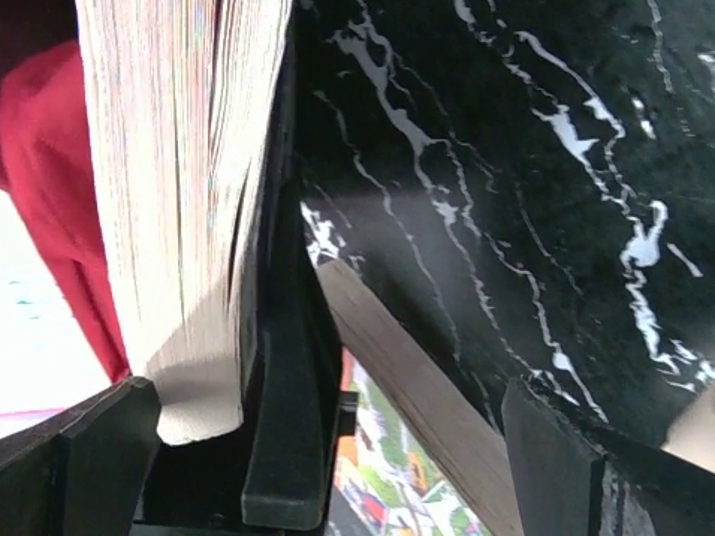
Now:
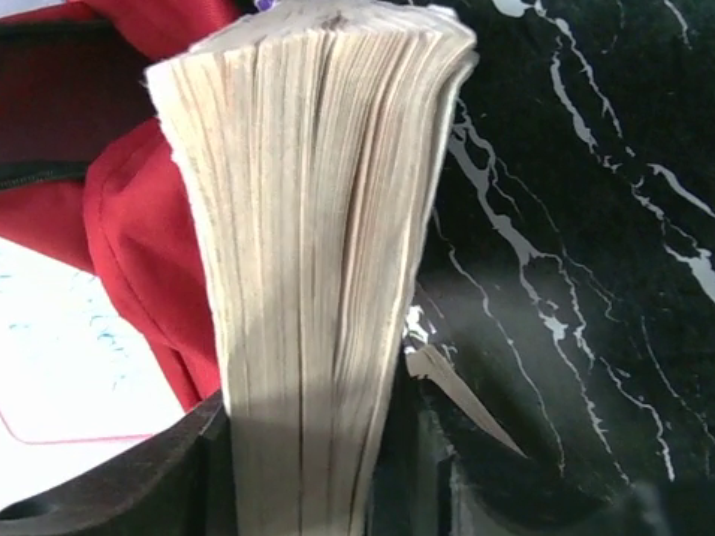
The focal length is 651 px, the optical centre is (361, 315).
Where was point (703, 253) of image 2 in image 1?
[562, 109]
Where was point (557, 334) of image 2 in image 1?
[448, 219]
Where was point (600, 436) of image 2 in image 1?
[488, 314]
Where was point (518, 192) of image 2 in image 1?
[411, 82]
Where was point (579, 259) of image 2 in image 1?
[464, 138]
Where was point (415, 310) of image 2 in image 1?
[325, 226]
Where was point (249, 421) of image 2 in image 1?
moved
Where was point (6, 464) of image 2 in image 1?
out of view
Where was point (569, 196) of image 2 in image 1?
[453, 78]
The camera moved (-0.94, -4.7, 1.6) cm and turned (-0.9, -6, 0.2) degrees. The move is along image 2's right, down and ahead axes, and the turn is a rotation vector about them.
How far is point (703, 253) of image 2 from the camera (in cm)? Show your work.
Same point in image 1: (562, 109)
Lens distortion: small
Without the rotation = (562, 109) rotated by (0.9, 6, -0.2) degrees = (640, 88)
Parallax in y = 88 - 253 = -165 px
Pixels from centre = 88 - 315 = -227 px
Depth = (focal length * move down - pixels from centre * move ahead) / parallax = (651 * (-4.7) - (-227) * 1.6) / (-165) = (-3059.7 - (-363.2)) / (-165) = -2696.5 / (-165) = 16.3 cm
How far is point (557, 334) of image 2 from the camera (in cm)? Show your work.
Same point in image 1: (448, 219)
Lens distortion: small
Without the rotation = (448, 219) rotated by (0.9, 6, -0.2) degrees = (519, 206)
Parallax in y = 206 - 334 = -128 px
Pixels from centre = 206 - 315 = -109 px
Depth = (focal length * move down - pixels from centre * move ahead) / parallax = (651 * (-4.7) - (-109) * 1.6) / (-128) = (-3059.7 - (-174.4)) / (-128) = -2885.3 / (-128) = 22.5 cm
